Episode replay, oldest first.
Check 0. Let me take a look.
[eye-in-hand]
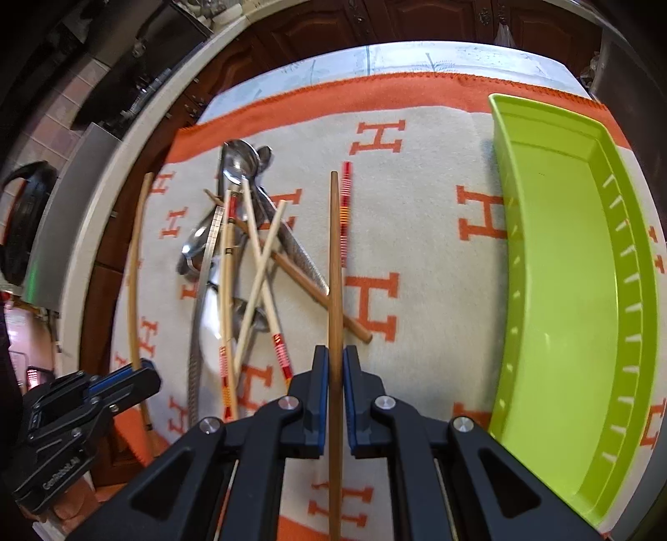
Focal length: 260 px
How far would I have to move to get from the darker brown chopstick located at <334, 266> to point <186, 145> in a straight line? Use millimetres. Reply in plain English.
376 millimetres or so.

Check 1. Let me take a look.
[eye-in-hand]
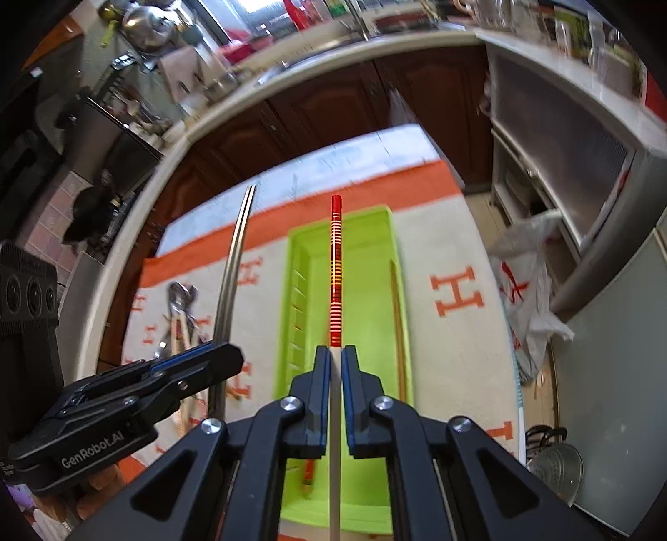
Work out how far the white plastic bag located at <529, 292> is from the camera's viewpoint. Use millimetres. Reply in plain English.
It's roughly 577 millimetres from the lens.

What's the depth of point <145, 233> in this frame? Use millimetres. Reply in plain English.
559 millimetres.

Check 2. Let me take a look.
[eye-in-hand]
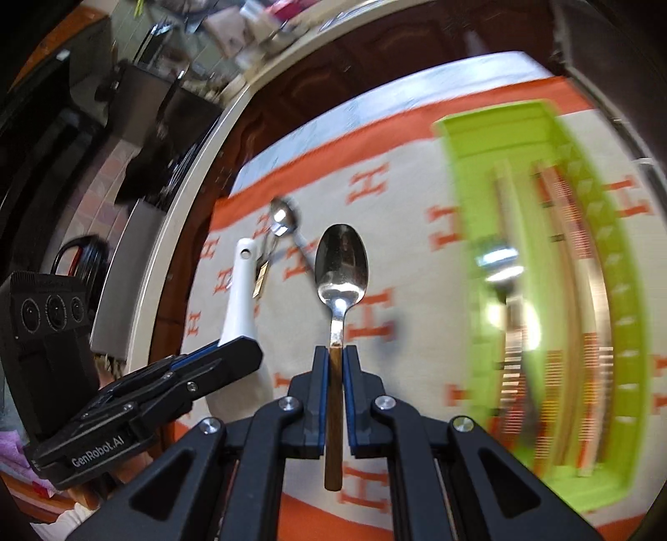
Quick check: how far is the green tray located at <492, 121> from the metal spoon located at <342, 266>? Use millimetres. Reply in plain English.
I get 192 millimetres.

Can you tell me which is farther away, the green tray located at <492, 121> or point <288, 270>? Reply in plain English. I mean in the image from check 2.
Point <288, 270> sits farther back.

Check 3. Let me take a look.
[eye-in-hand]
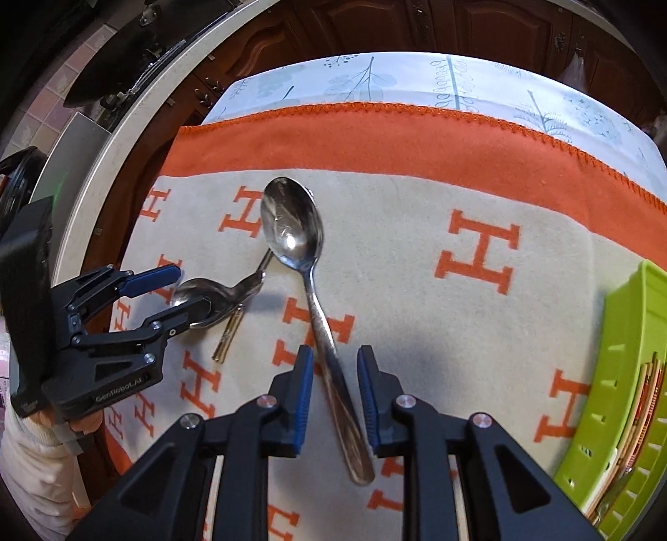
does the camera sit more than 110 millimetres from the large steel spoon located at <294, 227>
yep

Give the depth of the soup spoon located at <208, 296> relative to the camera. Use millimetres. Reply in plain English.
That's 169 millimetres.

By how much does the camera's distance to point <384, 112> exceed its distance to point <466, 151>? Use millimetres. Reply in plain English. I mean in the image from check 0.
It's 37 millimetres deeper.

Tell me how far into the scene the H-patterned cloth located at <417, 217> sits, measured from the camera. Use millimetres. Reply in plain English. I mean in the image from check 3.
143 millimetres.

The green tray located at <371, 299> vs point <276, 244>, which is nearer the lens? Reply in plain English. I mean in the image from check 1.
The green tray located at <371, 299> is in front.

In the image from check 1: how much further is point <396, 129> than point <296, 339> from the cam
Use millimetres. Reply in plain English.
145 millimetres.

